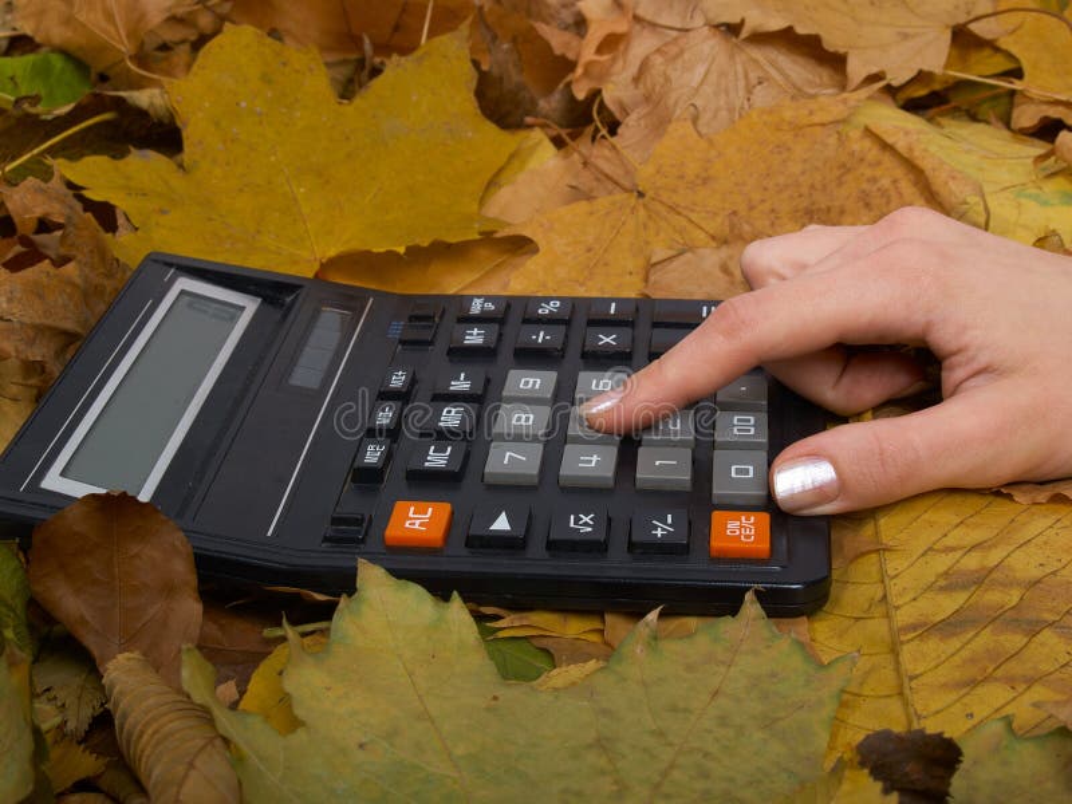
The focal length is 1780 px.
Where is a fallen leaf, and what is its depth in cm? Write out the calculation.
Pixel: (308, 160)
Edges: (75, 180), (521, 136)
Span in the image = sqrt((521 - 75)^2 + (180 - 136)^2) = 448 px
Physical span: about 13.3 cm
Depth = focal length * physical span / span in the image = 1780 * 13.3 / 448 = 52.8 cm
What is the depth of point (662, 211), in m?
0.525
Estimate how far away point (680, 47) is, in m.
0.569
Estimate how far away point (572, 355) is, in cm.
47.0
